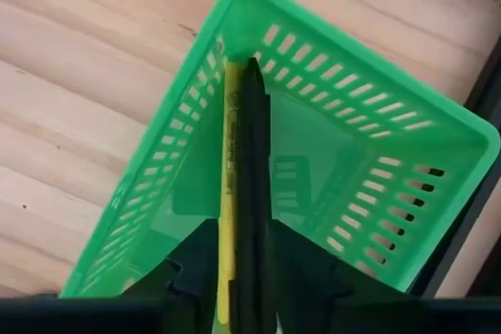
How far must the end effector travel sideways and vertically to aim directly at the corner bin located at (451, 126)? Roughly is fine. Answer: right 79 millimeters; up 32 millimeters
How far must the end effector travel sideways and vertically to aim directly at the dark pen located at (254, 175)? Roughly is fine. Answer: right 7 millimeters; up 8 millimeters
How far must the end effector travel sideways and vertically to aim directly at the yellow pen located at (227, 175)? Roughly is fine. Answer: left 5 millimeters; up 6 millimeters
